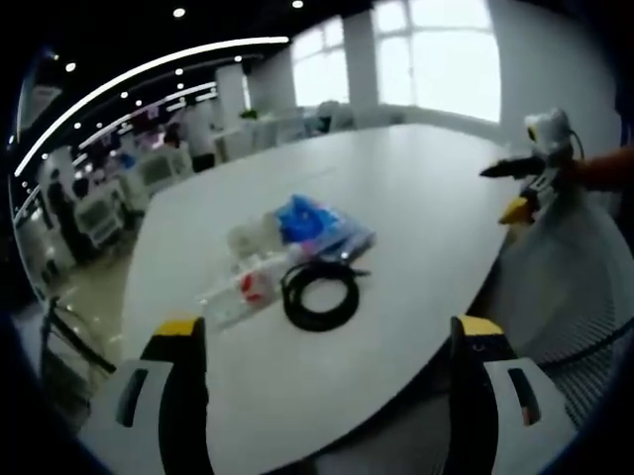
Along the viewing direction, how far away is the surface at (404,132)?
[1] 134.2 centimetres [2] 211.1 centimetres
[1]
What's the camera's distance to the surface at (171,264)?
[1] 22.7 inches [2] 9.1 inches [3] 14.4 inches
[3]
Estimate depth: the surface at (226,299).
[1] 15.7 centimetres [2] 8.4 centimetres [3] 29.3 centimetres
[3]
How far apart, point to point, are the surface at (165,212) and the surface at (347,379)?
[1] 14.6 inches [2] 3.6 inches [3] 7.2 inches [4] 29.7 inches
[4]
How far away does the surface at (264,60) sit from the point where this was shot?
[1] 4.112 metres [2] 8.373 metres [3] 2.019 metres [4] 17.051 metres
[1]
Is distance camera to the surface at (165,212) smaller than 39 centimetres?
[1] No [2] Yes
[1]
